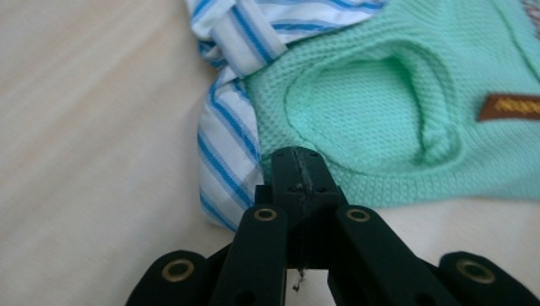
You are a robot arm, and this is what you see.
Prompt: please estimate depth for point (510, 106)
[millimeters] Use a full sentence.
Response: From the viewpoint of this photo, point (510, 106) is 132 millimeters away.

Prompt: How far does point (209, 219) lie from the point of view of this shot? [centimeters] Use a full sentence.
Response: The z-distance from the camera to point (209, 219) is 10.4 centimeters.

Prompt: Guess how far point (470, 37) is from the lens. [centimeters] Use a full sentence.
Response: From the viewpoint of this photo, point (470, 37) is 14.2 centimeters away.

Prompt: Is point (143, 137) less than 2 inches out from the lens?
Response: no

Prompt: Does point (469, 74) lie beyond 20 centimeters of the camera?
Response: no

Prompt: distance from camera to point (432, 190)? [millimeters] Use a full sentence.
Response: Point (432, 190) sits 119 millimeters from the camera.

